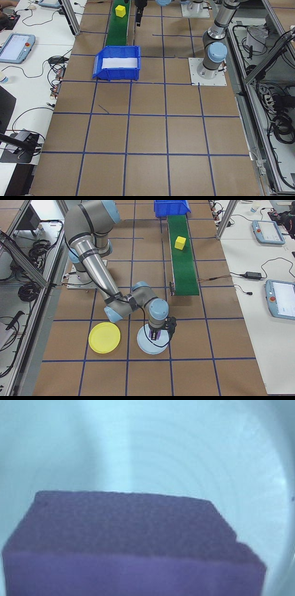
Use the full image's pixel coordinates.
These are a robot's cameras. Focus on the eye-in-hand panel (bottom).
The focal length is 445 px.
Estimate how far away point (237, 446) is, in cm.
21.0
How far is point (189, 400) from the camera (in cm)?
20.6
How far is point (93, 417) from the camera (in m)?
0.21
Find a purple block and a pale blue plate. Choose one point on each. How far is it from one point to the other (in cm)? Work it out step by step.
Purple block: pixel (130, 561), depth ≈ 10.2 cm
Pale blue plate: pixel (139, 417), depth ≈ 20.7 cm
Offset across the image ≈ 4.0 cm
Depth offset = 20.7 - 10.2 = 10.5 cm
Straight-line distance = sqrt(offset across the image^2 + depth offset^2) = sqrt(4.0^2 + 10.5^2) = 11.2 cm
